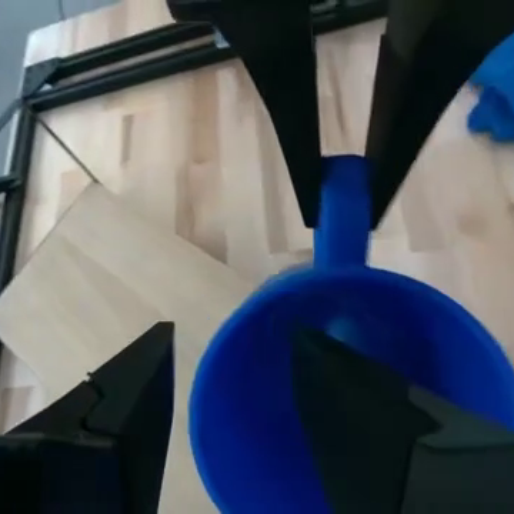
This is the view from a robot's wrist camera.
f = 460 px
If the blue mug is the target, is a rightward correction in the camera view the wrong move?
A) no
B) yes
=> A
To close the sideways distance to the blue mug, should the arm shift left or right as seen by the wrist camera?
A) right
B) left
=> A
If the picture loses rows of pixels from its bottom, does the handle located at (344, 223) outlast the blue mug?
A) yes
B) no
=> A
